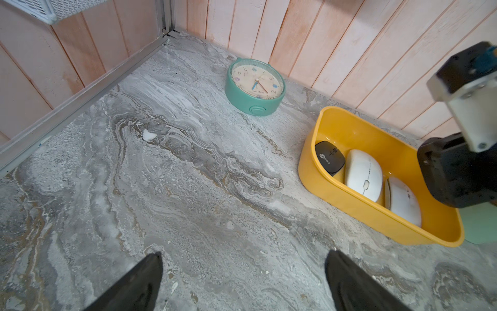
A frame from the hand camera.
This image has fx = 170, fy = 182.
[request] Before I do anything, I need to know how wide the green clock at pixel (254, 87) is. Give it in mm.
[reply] 114 mm
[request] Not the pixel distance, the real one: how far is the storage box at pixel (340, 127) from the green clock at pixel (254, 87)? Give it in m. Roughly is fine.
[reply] 0.18 m
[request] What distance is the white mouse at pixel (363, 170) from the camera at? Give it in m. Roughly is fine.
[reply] 0.29 m
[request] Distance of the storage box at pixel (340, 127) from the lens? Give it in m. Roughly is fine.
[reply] 0.34 m
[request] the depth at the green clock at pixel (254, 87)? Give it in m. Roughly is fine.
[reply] 0.34 m
